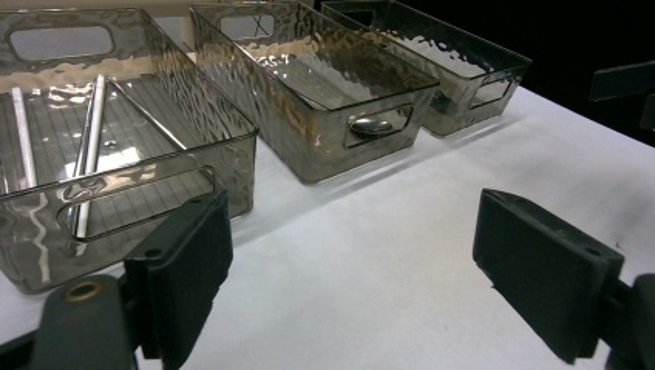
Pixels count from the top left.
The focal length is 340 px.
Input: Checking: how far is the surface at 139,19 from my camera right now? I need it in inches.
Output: Maybe 14.0 in.
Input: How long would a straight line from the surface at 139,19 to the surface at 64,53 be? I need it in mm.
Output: roughly 84 mm
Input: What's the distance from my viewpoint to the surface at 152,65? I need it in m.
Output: It's roughly 0.389 m from the lens.
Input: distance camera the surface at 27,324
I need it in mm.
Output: Maybe 185 mm.
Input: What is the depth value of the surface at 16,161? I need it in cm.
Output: Roughly 26.8 cm from the viewpoint.
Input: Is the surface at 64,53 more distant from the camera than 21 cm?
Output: Yes.
